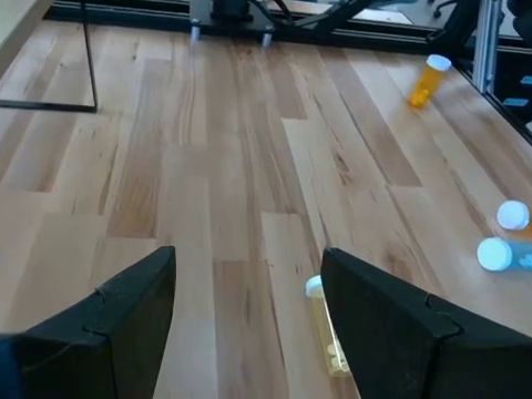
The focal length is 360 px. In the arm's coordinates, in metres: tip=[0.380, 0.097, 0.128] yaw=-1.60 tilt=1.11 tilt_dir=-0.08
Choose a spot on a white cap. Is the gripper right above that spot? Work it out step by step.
White cap: pixel (512, 214)
Spot straight below the gripper: below the image
Gap right in the image ~ 0.268 m
Gap up in the image ~ 0.154 m
Image right, in the arm's axes = (cos(yaw), sin(yaw)) = (cos(-1.60), sin(-1.60)) = (-0.029, -1.000)
Image up, in the arm's axes = (-sin(yaw), cos(yaw)) = (1.000, -0.029)
Move = gap right * image right + gap up * image up = 0.268 * (-0.029, -1.000) + 0.154 * (1.000, -0.029) = (0.146, -0.272) m
New position = tip + move = (0.380, 0.097) + (0.146, -0.272) = (0.526, -0.175) m
Distance to move = sqrt(0.146**2 + (-0.272)**2) = 0.309 m
Lined up (within 0.02 m)? 0.309 >= 0.02, so no
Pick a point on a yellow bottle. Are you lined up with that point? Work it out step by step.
Yellow bottle: pixel (438, 64)
Spot straight below the gripper: below the image
Gap right in the image ~ 0.255 m
Gap up in the image ~ 0.351 m
Image right, in the arm's axes = (cos(yaw), sin(yaw)) = (cos(-1.60), sin(-1.60)) = (-0.029, -1.000)
Image up, in the arm's axes = (-sin(yaw), cos(yaw)) = (1.000, -0.029)
Move = gap right * image right + gap up * image up = 0.255 * (-0.029, -1.000) + 0.351 * (1.000, -0.029) = (0.344, -0.265) m
New position = tip + move = (0.380, 0.097) + (0.344, -0.265) = (0.724, -0.168) m
Distance to move = sqrt(0.344**2 + (-0.265)**2) = 0.434 m
Lined up (within 0.02 m)? 0.434 >= 0.02, so no
